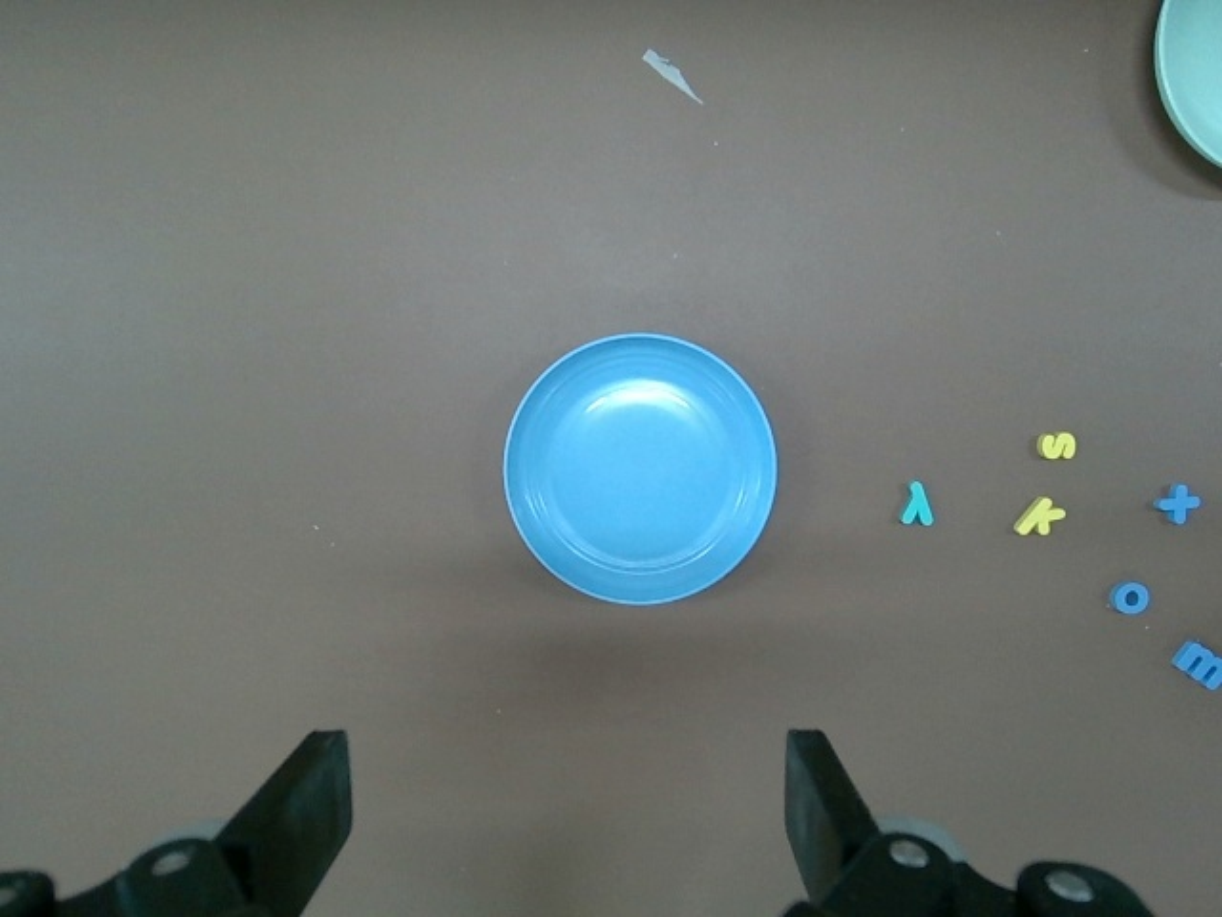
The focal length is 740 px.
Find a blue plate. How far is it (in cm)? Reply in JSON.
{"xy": [638, 470], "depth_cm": 55.4}
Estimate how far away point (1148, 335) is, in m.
0.544
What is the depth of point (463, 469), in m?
0.565
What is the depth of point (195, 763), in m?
0.594
